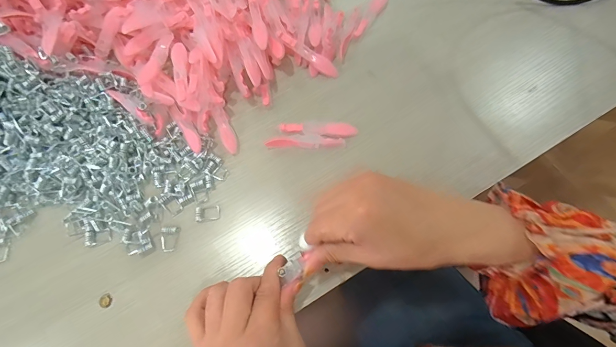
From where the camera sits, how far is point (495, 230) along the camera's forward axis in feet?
0.758

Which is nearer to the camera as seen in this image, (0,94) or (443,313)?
(0,94)

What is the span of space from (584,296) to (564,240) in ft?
0.124

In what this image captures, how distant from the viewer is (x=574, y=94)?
1.072 ft

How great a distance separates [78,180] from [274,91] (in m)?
0.217

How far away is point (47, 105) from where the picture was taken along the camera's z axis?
338 mm

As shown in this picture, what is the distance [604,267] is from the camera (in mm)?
220

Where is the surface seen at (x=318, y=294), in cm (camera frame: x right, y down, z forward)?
(0.9, 10.6, 28.3)

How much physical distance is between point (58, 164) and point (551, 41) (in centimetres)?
54.7

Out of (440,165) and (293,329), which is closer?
(293,329)

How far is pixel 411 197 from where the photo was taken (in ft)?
0.764

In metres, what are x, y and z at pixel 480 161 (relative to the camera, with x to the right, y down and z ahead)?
(0.165, -0.012, 0.312)

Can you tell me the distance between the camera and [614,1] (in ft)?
1.189

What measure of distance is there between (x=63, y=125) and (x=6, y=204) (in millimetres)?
93

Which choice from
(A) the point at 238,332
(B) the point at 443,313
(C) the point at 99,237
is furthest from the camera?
(B) the point at 443,313

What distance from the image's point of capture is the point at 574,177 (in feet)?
3.392

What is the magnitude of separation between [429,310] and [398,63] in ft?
1.030

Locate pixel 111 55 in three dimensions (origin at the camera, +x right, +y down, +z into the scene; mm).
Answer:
(-226, -136, 374)

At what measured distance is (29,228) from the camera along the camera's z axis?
31.9cm

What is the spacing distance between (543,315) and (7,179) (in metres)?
0.496

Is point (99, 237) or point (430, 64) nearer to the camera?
point (99, 237)

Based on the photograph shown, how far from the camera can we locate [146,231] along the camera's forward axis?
305 mm

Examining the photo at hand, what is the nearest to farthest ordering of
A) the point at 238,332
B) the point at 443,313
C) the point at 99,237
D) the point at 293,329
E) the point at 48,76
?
the point at 238,332 < the point at 293,329 < the point at 99,237 < the point at 48,76 < the point at 443,313
